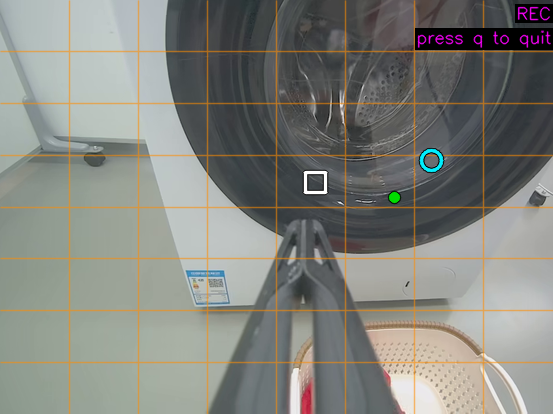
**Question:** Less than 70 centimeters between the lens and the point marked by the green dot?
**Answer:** Yes

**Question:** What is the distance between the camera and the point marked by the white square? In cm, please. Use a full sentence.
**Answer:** The depth of the point marked by the white square is 42.7 centimeters.

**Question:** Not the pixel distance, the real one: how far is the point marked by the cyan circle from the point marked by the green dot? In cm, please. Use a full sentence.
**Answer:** As the crow flies, the point marked by the cyan circle to the point marked by the green dot is 7.7 centimeters.

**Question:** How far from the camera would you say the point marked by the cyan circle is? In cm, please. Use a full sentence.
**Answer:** Along the camera's viewing axis, the point marked by the cyan circle is 40.6 centimeters out.

